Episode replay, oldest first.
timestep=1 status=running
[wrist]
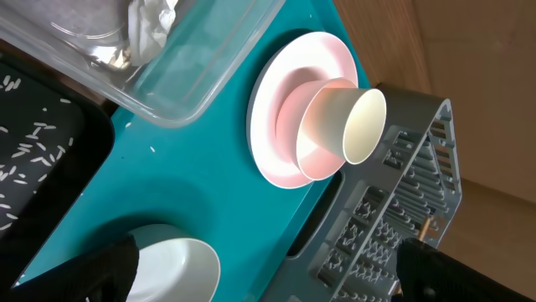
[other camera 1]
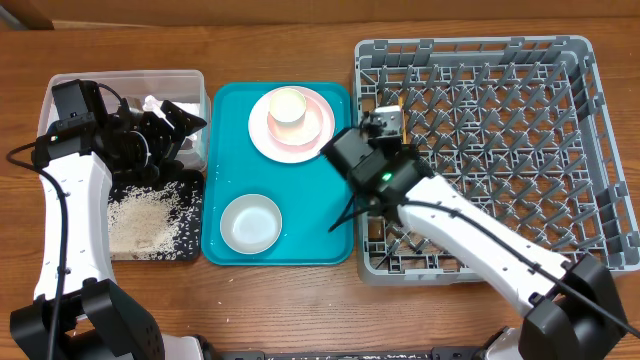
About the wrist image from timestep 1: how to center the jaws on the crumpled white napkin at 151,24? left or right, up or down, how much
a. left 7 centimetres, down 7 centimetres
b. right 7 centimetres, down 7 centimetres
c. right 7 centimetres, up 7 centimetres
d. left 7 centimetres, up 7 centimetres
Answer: d
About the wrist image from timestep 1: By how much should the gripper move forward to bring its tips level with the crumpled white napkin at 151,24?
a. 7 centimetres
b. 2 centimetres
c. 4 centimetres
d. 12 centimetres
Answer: d
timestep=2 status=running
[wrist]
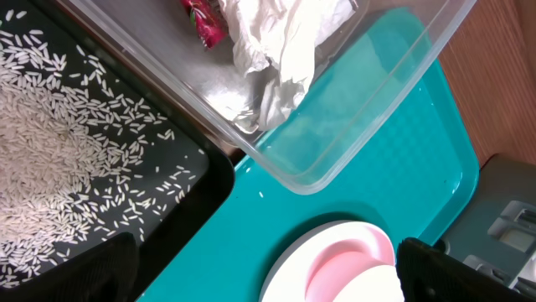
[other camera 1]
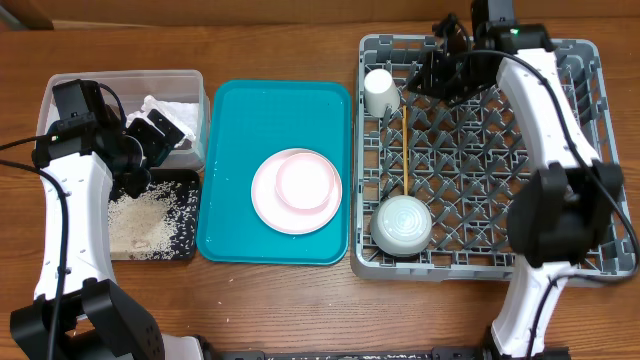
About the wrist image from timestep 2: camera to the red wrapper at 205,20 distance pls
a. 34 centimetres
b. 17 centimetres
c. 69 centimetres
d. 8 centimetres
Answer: b
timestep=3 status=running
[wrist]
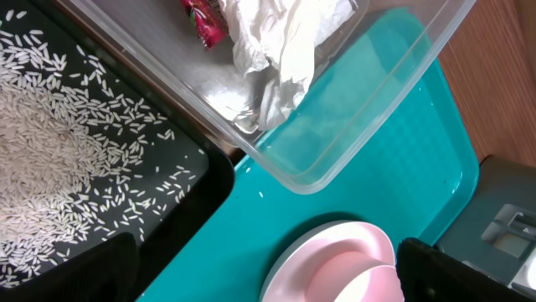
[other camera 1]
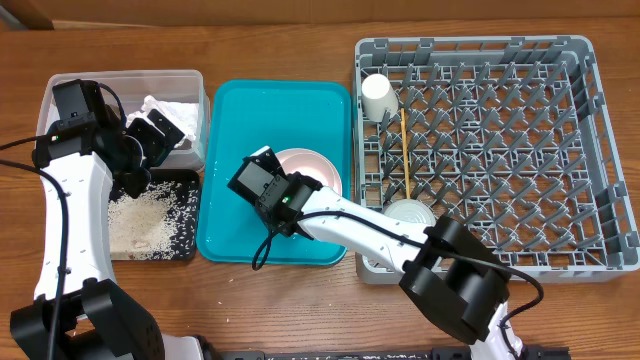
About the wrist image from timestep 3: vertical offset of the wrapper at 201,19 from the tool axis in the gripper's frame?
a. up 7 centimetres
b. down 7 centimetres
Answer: a
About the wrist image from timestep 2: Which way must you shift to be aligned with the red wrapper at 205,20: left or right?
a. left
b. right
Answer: a
